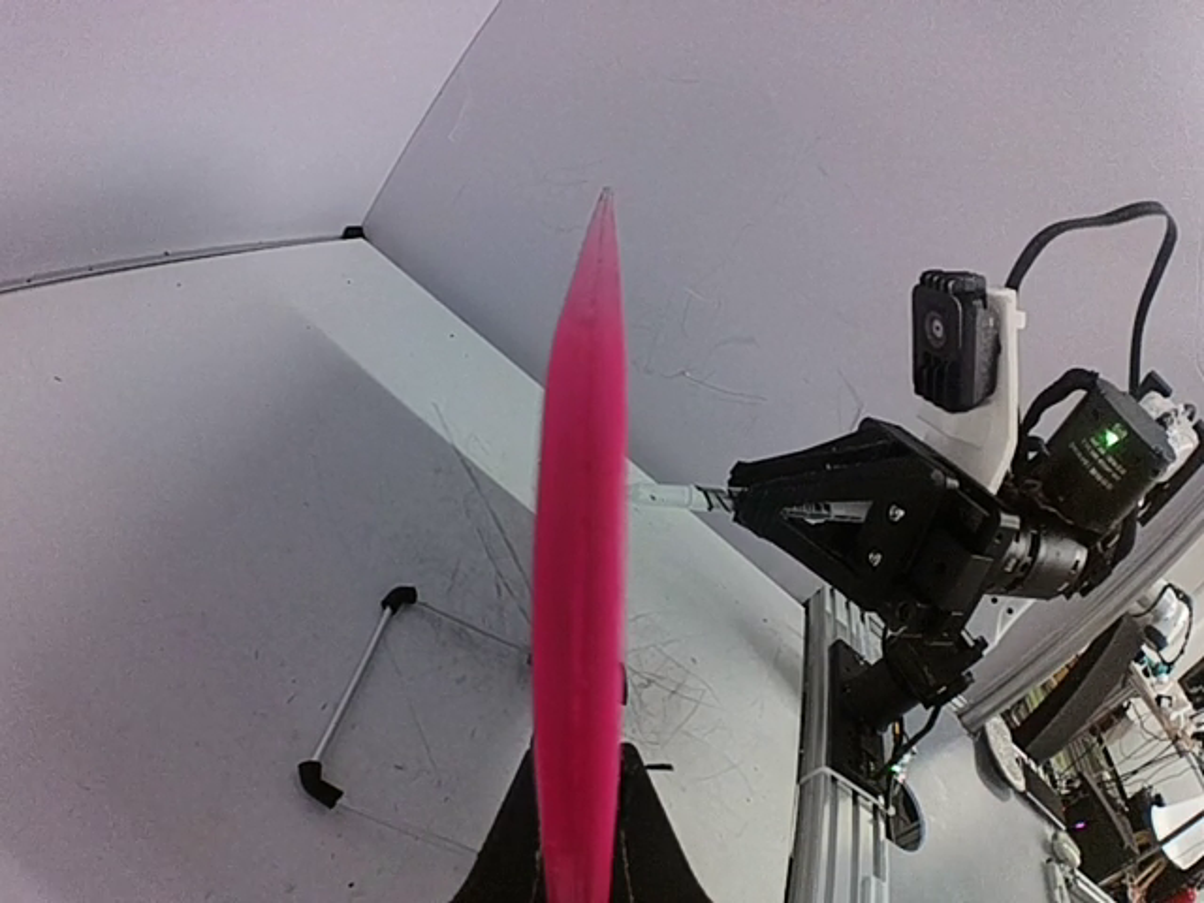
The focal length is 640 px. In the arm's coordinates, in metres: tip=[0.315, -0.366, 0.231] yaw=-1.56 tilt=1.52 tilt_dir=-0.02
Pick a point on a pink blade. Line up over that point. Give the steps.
Pink blade: pixel (584, 826)
Where the gripper would land: below the image
Error right in the image: about -0.015 m
Error up in the image: about -0.025 m (measured in the arm's xy plane; from this camera angle, the point appears above the landing spot)
Image right, in the arm's axes = (cos(yaw), sin(yaw)) = (cos(-1.56), sin(-1.56)) = (0.011, -1.000)
Image up, in the arm's axes = (-sin(yaw), cos(yaw)) = (1.000, 0.011)
Move = error right * image right + error up * image up = -0.015 * (0.011, -1.000) + (-0.025) * (1.000, 0.011) = (-0.025, 0.015) m
Target = tip + move = (0.315, -0.366) + (-0.025, 0.015) = (0.290, -0.351) m
Length of the move = sqrt((-0.025)^2 + 0.015^2) = 0.029 m
Lined up already (within 0.02 m)? 0.029 >= 0.02, so no
